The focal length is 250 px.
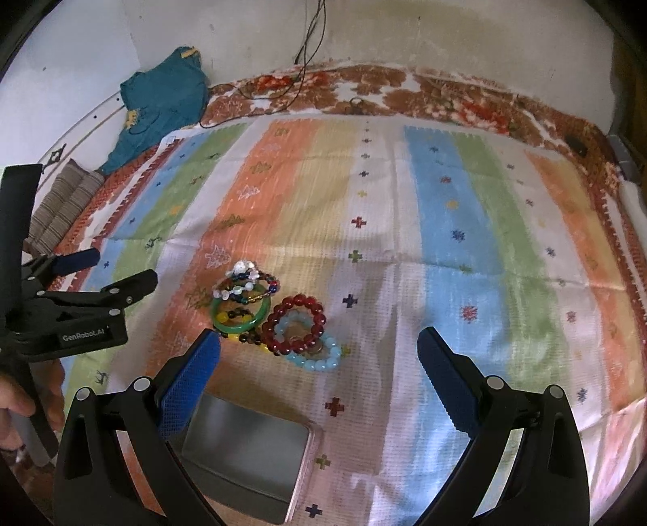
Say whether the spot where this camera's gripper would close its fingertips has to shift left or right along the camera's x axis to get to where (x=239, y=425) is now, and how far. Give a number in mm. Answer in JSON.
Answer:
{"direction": "left", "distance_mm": 64}

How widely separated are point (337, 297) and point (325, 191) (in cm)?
18.0

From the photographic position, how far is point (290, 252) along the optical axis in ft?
1.04

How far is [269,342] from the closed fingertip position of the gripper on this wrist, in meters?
0.13

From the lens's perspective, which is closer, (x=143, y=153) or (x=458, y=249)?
(x=458, y=249)

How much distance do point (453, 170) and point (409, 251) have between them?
0.737 ft

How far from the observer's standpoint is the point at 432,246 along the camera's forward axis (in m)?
0.30

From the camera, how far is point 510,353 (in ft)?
0.69

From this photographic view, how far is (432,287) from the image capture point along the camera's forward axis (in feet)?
0.88

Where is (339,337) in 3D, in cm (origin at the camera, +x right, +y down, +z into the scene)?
(1.7, 7.5, 25.0)

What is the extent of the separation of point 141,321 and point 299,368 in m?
0.23

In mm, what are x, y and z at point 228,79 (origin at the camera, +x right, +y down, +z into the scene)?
(-385, -752, 751)

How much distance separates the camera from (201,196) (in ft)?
1.33

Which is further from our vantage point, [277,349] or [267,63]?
[267,63]

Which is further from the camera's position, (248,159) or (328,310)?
(248,159)

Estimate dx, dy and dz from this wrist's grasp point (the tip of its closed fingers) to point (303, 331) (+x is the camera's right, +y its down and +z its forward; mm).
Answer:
(-22, 34, 126)

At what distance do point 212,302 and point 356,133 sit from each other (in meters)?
0.43

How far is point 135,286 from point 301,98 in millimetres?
693

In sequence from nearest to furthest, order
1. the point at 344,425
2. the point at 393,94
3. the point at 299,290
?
the point at 344,425
the point at 299,290
the point at 393,94

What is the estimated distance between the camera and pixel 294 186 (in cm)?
39.1

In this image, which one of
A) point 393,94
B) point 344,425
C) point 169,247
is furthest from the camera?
point 393,94

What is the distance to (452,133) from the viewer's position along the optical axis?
47.4 centimetres

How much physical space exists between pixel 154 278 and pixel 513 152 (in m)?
0.71

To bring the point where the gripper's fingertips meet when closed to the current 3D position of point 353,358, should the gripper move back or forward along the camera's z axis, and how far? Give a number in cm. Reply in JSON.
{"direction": "forward", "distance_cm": 10.6}

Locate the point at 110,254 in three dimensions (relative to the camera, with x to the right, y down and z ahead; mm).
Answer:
(-423, -21, 360)

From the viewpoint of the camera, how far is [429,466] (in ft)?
0.53

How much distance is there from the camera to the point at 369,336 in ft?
0.81
